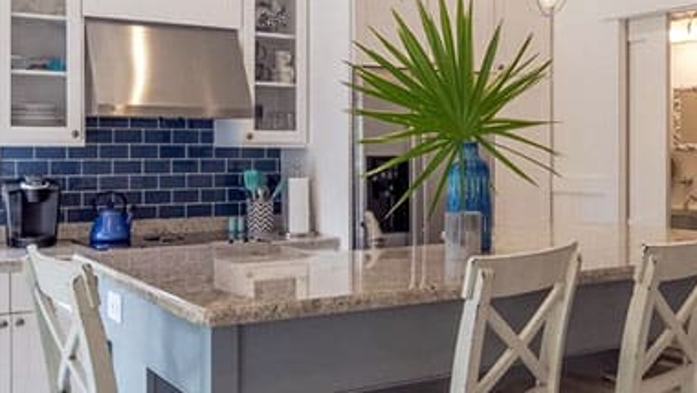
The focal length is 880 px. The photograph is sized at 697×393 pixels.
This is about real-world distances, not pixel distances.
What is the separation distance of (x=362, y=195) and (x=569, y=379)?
2.07m

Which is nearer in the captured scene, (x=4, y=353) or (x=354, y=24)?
(x=4, y=353)

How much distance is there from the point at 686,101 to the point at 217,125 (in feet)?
11.4

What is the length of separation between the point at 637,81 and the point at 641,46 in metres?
0.17

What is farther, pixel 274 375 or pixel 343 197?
pixel 343 197

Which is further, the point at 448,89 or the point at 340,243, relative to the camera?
the point at 340,243

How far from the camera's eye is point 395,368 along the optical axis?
6.07ft

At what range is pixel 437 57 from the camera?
211 cm

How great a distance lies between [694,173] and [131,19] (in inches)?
157

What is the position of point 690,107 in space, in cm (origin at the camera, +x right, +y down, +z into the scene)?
(241, -63, 613)

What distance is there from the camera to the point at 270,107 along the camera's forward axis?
14.7 feet

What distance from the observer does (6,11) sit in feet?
12.6

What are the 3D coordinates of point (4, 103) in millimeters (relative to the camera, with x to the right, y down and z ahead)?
(-1500, -406, 3853)

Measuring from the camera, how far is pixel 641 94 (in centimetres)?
437

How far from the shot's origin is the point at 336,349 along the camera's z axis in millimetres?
1768

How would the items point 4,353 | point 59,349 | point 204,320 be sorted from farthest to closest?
point 4,353 > point 59,349 > point 204,320

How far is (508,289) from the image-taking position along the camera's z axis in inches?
66.4

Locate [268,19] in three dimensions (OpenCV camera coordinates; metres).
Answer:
(-0.41, -0.91, 4.48)

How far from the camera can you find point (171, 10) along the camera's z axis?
4.15m

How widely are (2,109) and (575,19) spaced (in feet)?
9.49

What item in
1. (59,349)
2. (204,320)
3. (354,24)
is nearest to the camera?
(204,320)

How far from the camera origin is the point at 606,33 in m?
4.48

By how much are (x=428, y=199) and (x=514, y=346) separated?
2766 mm
